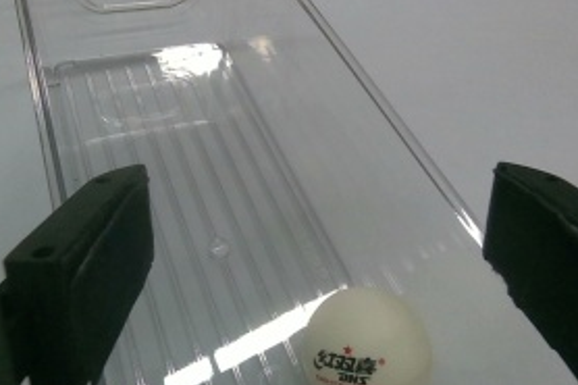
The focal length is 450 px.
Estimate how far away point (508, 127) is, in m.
0.263
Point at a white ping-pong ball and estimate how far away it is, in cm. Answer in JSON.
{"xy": [369, 350], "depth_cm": 12.6}
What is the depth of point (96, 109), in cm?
21.6
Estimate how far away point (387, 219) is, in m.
0.208
